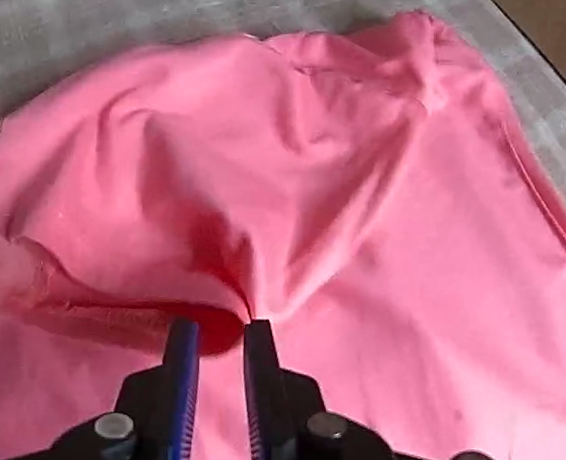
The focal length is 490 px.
- Figure out the depth difference between the surface at (80,267) and the closer surface at (276,360)
A rough figure will do. Say it as you would aloud.
- Fifty-one millimetres.
- The surface at (166,297) is how far from the camera? A rough figure will do. Say it as you would aloud.
- One hundred fifty-two millimetres.
- Any idea how far the surface at (188,283) is from the surface at (46,117)? A rough figure will do. Say it as you would aloud.
- Eighty-two millimetres.
- The surface at (46,117) is how far from the camera? A rough figure will do. Say it as you would aloud.
- One hundred sixty-one millimetres.
- I want to know how far the surface at (45,99) is from the camera. A rough figure will do. Say it as you would aloud.
- One hundred sixty-three millimetres.
- Tell me the distance from the camera to the surface at (204,101). A rough figure will do. Say it as you would aloud.
- One hundred eighty-three millimetres.
